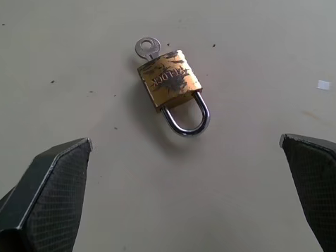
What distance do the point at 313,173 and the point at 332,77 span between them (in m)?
0.085

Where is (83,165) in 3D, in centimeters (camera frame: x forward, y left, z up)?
(9.2, 2.8, -1.3)

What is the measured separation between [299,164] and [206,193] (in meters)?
0.039

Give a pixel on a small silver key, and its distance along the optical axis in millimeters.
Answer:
[148,47], 153 millimeters

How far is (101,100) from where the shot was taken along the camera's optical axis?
0.474 ft

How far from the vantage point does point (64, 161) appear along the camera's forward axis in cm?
7.7

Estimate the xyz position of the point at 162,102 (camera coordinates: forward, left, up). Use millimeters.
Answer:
(131, 2, 11)

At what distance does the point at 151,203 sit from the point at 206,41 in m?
0.091

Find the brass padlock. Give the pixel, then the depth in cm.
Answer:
[171, 84], 13.4 cm

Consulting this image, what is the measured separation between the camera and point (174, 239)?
105 mm

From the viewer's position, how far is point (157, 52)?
0.495 feet

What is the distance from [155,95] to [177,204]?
51mm

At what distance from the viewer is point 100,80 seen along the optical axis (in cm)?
14.9

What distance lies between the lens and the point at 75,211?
82mm

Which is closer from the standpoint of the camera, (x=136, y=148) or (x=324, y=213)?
(x=324, y=213)

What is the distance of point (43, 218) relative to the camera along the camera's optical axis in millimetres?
63

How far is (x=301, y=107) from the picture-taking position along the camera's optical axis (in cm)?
13.6

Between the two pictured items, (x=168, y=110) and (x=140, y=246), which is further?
(x=168, y=110)

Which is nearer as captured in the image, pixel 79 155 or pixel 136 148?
pixel 79 155
